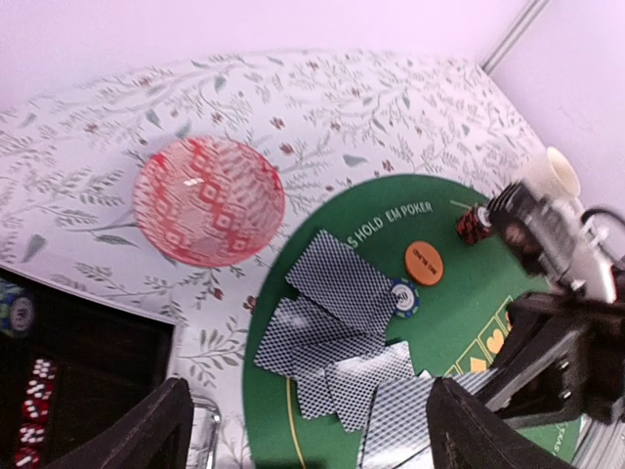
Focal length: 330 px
Q: How far must I push the gripper forward so the fingertips line up with the orange button disc at (424, 263) in millimeters? Tell me briefly.
A: Roughly 228 mm ahead of the tips.
Q: distance from fingertips to the pink patterned dish at (209, 195) in millimeters? Tell me briefly.
A: Around 231 mm, I'd say.
Q: distance left right from fingers to the orange button disc at (424, 263) in millimeters? Tell me briefly.
A: Should be 120 mm right.
Q: How far must you still advance to be level with the blue chip at (408, 302) in millimeters? Tell me briefly.
A: 188 mm or so.
Q: lateral offset of the blue chip at (408, 302) from the gripper fingers in millimeters? Tell me briefly.
A: 96 mm right.
